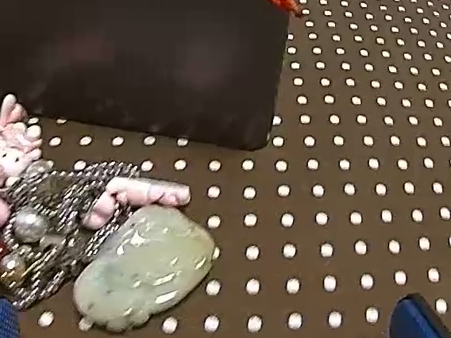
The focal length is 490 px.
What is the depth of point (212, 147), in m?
0.178
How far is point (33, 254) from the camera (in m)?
0.139
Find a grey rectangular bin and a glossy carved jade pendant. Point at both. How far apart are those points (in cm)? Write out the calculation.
Grey rectangular bin: at (109, 61), depth ≈ 16.2 cm
Glossy carved jade pendant: at (148, 274), depth ≈ 13.5 cm
Offset in the image plane ≈ 6.8 cm
Depth offset = 16.2 - 13.5 = 2.7 cm
Straight-line distance = √(offset in the image plane² + depth offset²) = √(6.8² + 2.7²) = 7.3 cm
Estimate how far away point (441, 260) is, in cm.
14.7
